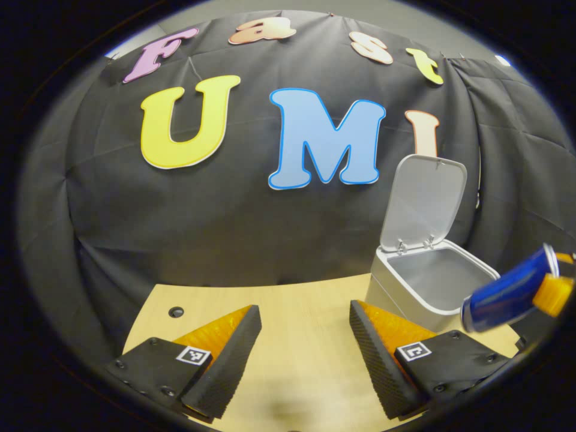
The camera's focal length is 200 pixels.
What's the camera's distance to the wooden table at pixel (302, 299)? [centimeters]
Around 60.7 cm
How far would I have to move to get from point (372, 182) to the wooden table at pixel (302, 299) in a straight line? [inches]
Around 19.7 in
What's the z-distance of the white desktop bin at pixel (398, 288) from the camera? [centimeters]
Around 24.5 cm
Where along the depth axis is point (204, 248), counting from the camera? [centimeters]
Around 57.5 cm
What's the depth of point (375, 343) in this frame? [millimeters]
Around 75 mm
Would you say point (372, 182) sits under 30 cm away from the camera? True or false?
False
